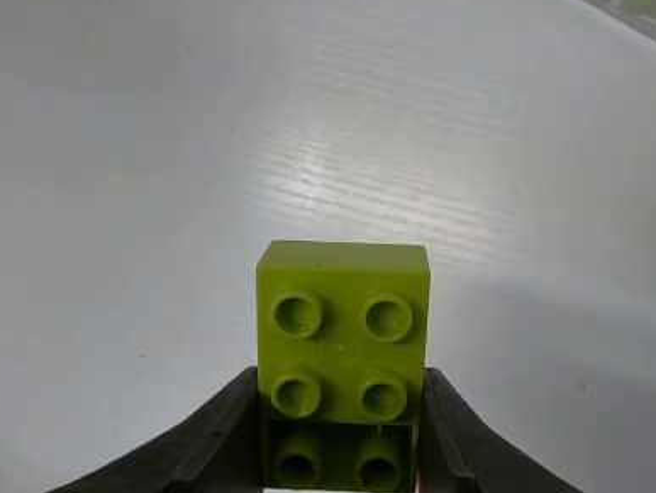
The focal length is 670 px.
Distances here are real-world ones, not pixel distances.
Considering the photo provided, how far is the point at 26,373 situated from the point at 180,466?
1.009 ft

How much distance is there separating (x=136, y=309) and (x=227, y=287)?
5.2 centimetres

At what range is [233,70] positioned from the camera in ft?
1.06

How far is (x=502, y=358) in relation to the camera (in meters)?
0.28

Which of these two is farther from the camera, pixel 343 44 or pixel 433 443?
pixel 343 44

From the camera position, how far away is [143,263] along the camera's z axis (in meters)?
0.34

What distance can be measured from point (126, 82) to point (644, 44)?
24.0 centimetres

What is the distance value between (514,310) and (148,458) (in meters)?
0.21

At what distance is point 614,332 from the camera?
267 millimetres

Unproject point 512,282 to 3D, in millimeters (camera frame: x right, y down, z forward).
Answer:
(79, 15, 281)

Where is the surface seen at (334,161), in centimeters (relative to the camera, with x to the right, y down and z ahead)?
(0.3, -3.8, 30.7)

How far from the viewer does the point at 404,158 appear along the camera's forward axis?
29.7cm

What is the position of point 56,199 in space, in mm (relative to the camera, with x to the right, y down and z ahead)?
(-140, -24, 354)

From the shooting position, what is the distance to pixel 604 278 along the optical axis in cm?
26.9

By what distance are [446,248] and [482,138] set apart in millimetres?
50

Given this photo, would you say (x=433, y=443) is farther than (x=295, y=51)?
No

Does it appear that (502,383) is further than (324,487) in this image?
Yes

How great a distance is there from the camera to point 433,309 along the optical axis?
29.1 cm

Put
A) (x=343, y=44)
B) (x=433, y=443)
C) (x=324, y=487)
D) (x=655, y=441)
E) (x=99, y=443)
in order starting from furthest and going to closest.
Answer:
(x=99, y=443) → (x=343, y=44) → (x=655, y=441) → (x=324, y=487) → (x=433, y=443)

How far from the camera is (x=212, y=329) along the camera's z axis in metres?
0.32

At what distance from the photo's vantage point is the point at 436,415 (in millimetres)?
108

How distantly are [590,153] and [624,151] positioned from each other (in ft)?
0.04

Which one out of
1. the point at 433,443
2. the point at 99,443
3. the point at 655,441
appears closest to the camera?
the point at 433,443
